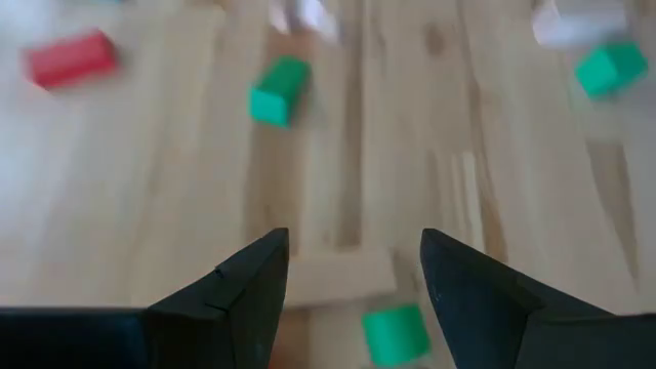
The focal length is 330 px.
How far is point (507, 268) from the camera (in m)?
0.078
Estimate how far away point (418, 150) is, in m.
0.263
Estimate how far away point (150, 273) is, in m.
0.223
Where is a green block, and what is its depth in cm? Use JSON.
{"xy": [396, 333], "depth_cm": 20.0}
